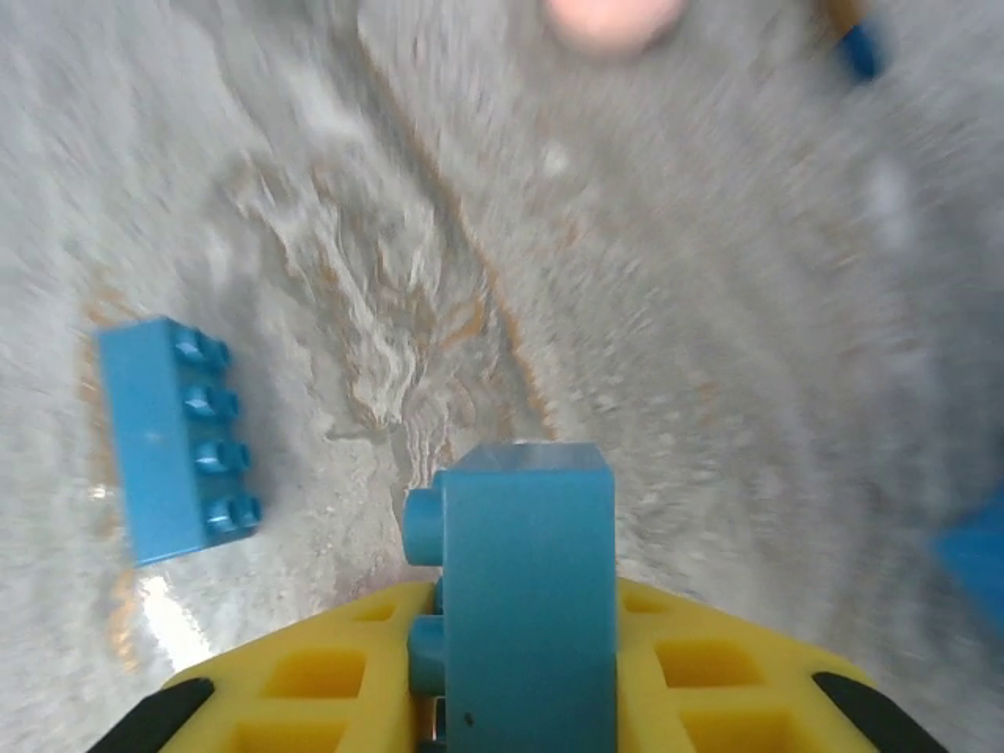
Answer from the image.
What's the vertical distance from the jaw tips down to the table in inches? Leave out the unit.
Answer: 3.7
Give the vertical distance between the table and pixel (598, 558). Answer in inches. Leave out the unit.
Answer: 4.8
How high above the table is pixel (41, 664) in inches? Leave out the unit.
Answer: 0.0
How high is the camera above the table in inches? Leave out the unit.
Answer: 7.6
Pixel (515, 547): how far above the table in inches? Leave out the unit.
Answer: 4.8
